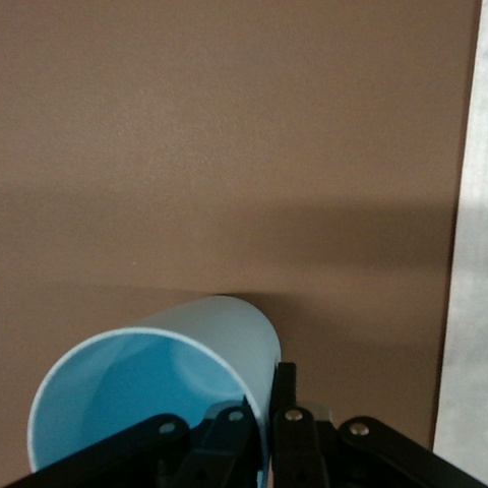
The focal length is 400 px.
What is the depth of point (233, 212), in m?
0.18
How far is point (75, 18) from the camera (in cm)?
17.4
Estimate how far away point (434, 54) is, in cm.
17.2
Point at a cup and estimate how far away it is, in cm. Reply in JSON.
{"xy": [192, 356], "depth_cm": 19.9}
